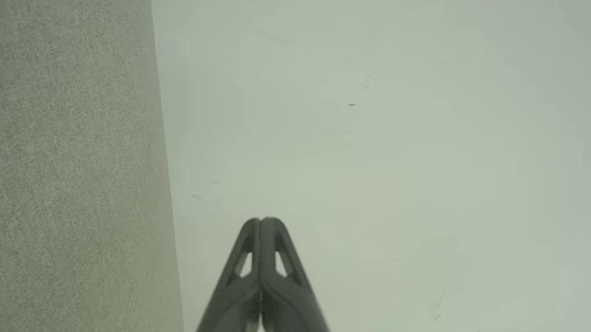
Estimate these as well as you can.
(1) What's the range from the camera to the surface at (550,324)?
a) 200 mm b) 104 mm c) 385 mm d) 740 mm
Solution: d
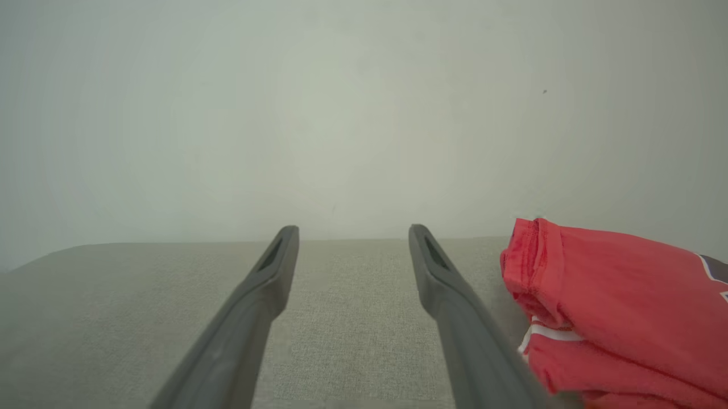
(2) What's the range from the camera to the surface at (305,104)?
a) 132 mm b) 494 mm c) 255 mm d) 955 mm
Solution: b
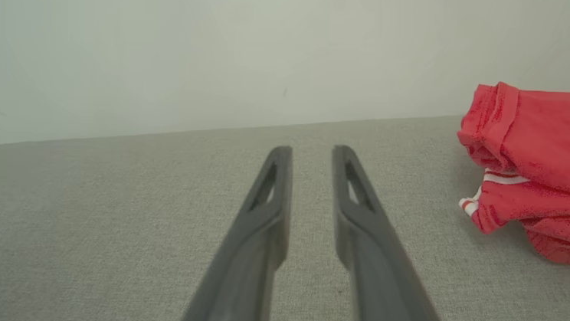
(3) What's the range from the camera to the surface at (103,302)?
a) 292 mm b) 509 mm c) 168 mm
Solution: a
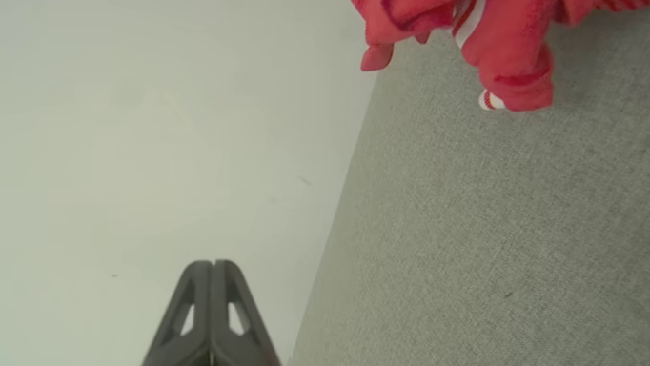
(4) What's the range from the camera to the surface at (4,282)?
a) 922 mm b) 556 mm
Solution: b
